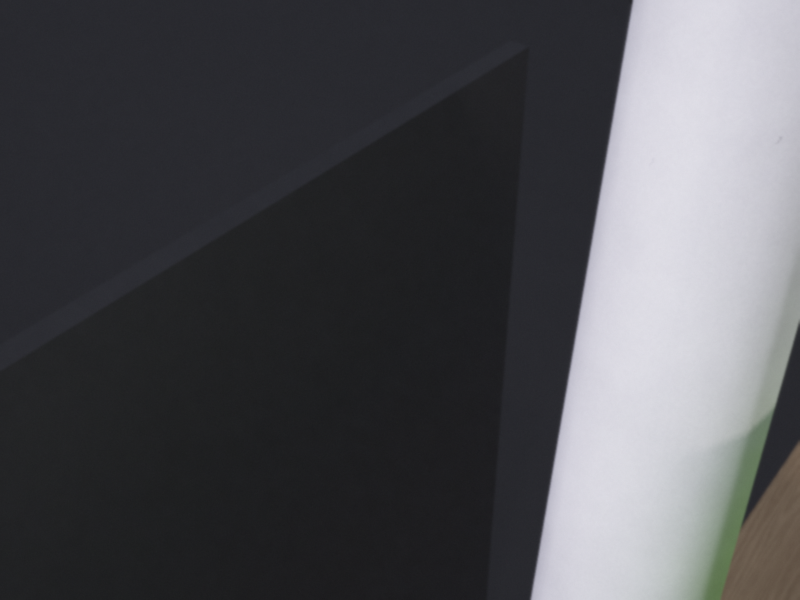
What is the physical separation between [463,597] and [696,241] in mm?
1203

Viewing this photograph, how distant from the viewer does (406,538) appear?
1156mm

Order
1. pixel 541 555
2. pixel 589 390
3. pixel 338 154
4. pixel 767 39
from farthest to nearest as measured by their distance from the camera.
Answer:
pixel 338 154 > pixel 541 555 > pixel 589 390 > pixel 767 39

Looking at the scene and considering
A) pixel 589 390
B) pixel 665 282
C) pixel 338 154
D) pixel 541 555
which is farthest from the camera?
pixel 338 154

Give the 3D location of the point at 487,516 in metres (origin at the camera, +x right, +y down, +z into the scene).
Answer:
(0.106, 0.261, 1.325)

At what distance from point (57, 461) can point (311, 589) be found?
40.3 cm

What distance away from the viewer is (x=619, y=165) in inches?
9.12

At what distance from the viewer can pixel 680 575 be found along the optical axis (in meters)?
0.264

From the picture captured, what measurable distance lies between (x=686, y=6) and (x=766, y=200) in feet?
0.135

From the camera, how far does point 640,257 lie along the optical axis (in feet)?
0.757

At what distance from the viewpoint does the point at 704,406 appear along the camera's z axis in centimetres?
24.0

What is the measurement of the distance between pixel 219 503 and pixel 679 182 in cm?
68.1

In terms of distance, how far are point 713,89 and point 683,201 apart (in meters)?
0.024

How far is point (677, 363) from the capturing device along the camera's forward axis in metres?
0.236

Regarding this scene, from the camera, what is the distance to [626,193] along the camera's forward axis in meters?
0.230

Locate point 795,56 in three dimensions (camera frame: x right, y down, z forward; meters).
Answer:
(0.073, -0.045, 0.202)

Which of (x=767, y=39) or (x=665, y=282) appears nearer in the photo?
(x=767, y=39)

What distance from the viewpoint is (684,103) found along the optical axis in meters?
0.213

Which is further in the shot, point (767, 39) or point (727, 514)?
point (727, 514)

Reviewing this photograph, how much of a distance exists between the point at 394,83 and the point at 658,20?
2.645 meters

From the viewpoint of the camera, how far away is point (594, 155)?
251.1 centimetres

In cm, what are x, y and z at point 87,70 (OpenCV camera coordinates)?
(-81.6, -60.0, 286.7)

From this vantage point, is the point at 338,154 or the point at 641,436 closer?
the point at 641,436
